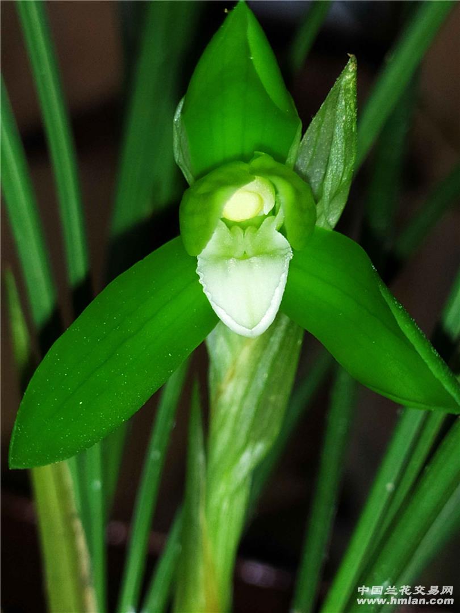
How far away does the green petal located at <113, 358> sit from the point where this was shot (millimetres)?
The distance between the lens and the green petal located at <113, 358> is 106 millimetres.
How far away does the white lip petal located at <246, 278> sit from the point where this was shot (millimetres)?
The distance between the lens and the white lip petal located at <246, 278> is 107 millimetres.
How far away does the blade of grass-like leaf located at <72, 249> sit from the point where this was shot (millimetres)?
The distance between the lens and the blade of grass-like leaf located at <72, 249> is 116 millimetres.
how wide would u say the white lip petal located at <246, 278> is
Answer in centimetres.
The white lip petal located at <246, 278> measures 0.9 centimetres across.
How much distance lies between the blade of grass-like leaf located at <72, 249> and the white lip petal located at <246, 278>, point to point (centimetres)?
The real-world distance between the blade of grass-like leaf located at <72, 249> and the white lip petal located at <246, 278> is approximately 2.2 centimetres.
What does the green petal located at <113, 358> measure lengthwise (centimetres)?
End to end, the green petal located at <113, 358> spans about 2.8 centimetres.
